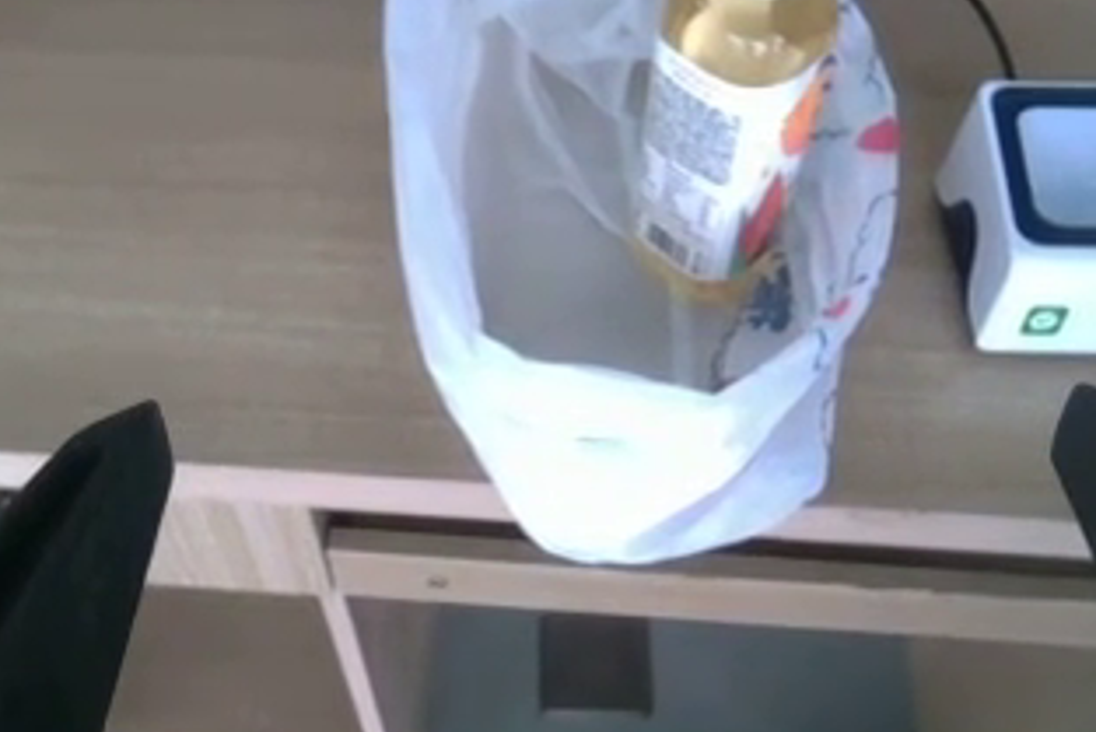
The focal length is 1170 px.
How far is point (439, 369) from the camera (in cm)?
43.4
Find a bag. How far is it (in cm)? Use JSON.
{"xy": [646, 467], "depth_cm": 42.0}
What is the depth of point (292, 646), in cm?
109.9
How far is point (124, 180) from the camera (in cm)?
58.7
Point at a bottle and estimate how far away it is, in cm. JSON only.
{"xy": [747, 40], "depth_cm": 43.5}
